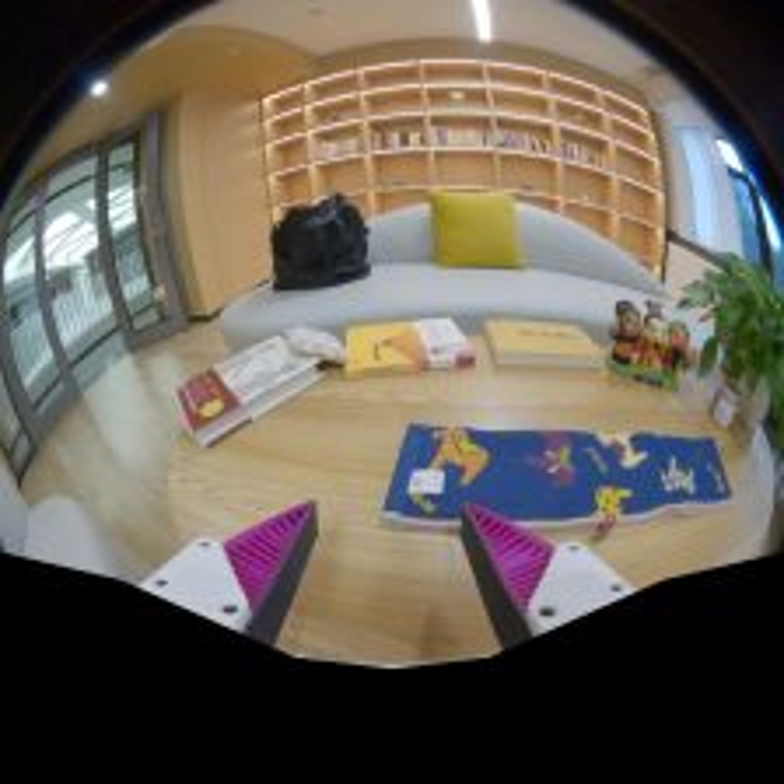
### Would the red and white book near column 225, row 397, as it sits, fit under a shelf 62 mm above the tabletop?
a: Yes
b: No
a: Yes

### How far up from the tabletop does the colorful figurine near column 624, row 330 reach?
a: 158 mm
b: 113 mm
b: 113 mm

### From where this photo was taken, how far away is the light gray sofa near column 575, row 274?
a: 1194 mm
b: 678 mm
a: 1194 mm

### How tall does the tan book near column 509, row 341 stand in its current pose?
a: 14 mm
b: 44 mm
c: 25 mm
c: 25 mm

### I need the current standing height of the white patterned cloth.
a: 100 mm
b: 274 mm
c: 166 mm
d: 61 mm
d: 61 mm

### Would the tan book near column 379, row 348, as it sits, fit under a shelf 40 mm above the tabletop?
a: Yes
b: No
a: Yes

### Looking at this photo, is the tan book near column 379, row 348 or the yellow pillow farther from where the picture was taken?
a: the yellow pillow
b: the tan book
a: the yellow pillow

